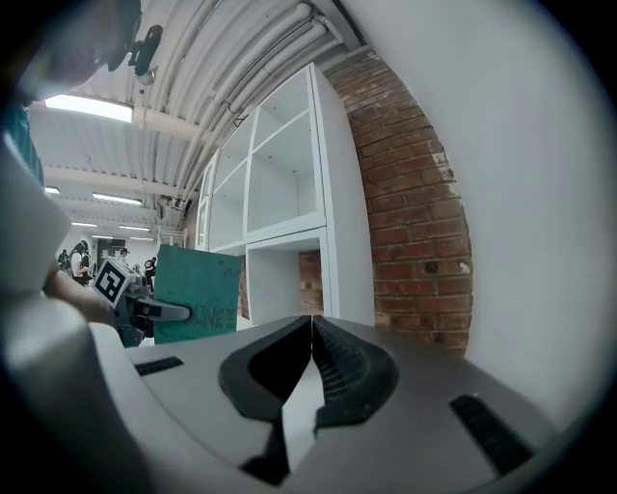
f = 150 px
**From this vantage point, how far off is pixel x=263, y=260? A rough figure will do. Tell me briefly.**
Roughly 18 inches.

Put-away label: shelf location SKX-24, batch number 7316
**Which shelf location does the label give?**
SKX-24

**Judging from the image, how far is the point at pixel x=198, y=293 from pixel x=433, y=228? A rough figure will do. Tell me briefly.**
Best guess: 25 inches.

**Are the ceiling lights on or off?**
The ceiling lights are on.

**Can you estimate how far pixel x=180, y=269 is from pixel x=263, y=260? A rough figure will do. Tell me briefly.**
Roughly 10 inches in a straight line.

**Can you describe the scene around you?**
I'm in a large indoor space with a white ceiling, exposed pipes and strip lights. Next to me is a tall white shelving unit against a brick wall, and a teal, flat-sided object is held by another gripper with a black-and-white marker on it. A person is close by on the left, and more people are in the distance.

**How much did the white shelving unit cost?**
Can't tell from the photo.

